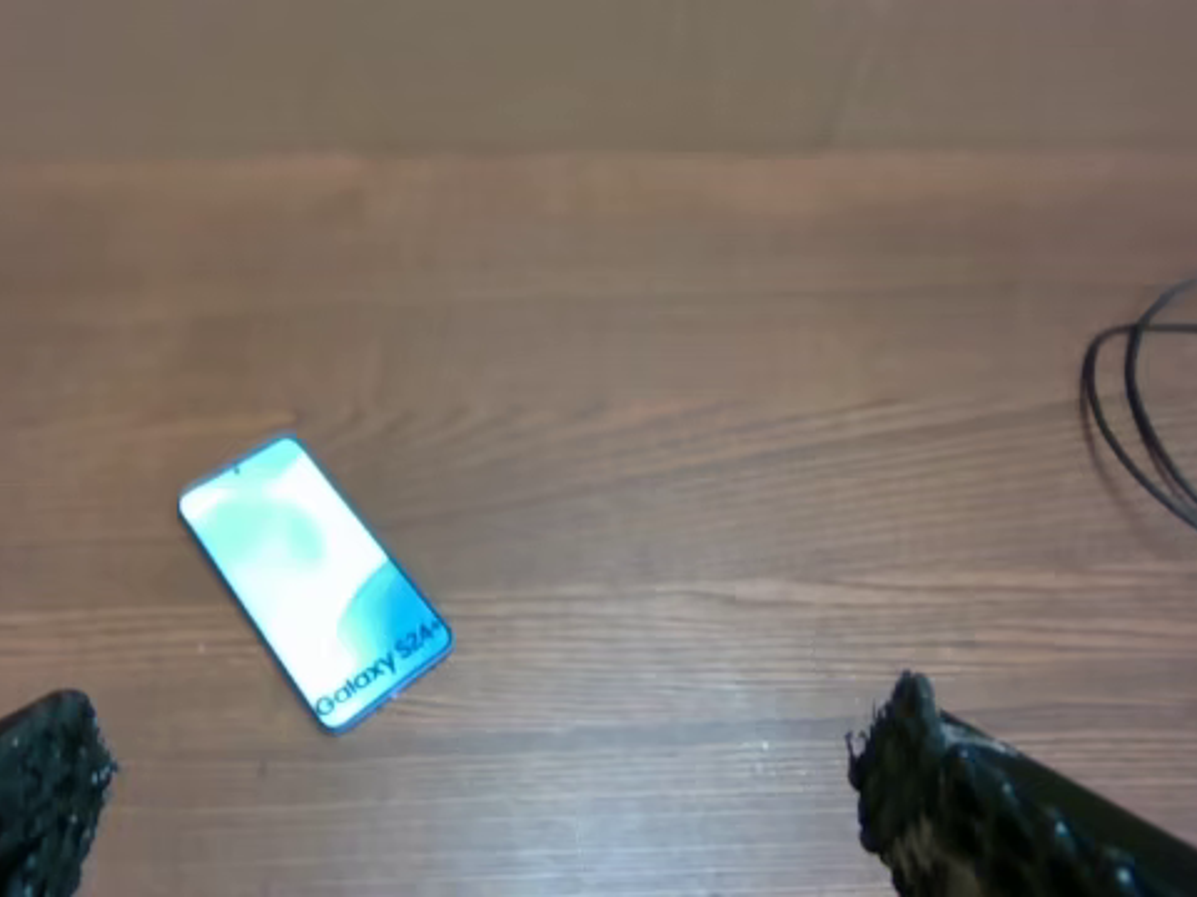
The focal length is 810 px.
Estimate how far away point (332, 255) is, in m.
0.555
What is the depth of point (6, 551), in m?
0.422
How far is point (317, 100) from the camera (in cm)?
59.2
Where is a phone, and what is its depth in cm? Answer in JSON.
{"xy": [350, 624], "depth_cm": 39.4}
